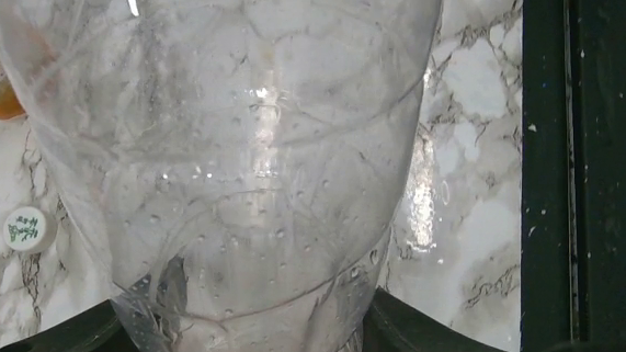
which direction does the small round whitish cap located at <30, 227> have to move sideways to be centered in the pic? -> Right
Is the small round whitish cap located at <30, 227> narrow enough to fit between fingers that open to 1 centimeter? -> No
